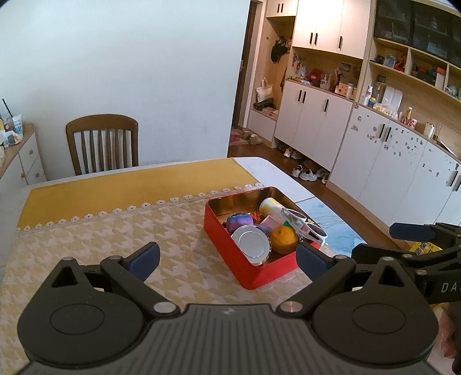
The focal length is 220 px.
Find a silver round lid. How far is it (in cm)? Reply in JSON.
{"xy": [251, 243], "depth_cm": 35.7}
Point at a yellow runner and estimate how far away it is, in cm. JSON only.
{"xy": [130, 187], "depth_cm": 51.0}
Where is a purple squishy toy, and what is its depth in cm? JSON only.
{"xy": [239, 222], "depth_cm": 39.2}
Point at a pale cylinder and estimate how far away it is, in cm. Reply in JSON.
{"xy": [269, 206], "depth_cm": 45.0}
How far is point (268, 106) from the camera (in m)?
2.956
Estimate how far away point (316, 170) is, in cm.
232.1
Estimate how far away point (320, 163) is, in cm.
219.4
